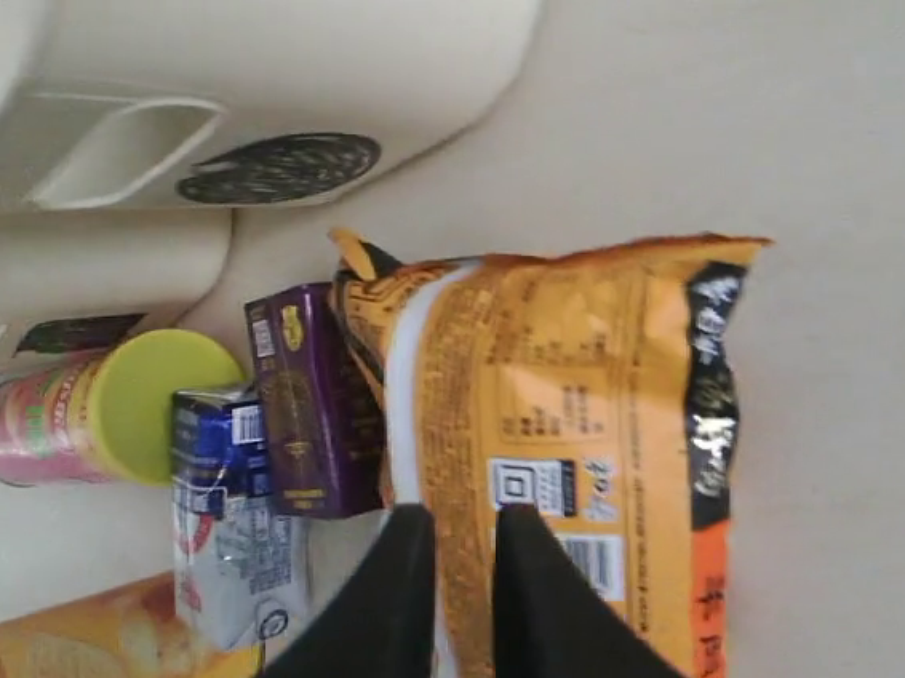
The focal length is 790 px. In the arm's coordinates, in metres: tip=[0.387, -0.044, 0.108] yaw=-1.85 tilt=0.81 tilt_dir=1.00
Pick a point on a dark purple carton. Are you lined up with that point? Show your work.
Dark purple carton: at (322, 414)
Spot straight below the gripper: (772, 438)
Error right in the image ≈ -0.151 m
Error up in the image ≈ -0.017 m, ignoring height (the point only appears above the landing spot because of the viewpoint)
Image right, in the arm's axes = (cos(yaw), sin(yaw)) = (cos(-1.85), sin(-1.85)) = (-0.276, -0.961)
Image up, in the arm's axes = (-sin(yaw), cos(yaw)) = (0.961, -0.276)
Move = error right · image right + error up · image up = -0.151 · (-0.276, -0.961) + (-0.017) · (0.961, -0.276) = (0.025, 0.150) m
New position = tip + move = (0.387, -0.044) + (0.025, 0.150) = (0.412, 0.106) m
Length of the move = √(0.025² + 0.150²) = 0.152 m
Lined up (within 0.02 m)? 0.152 ≥ 0.02, so no
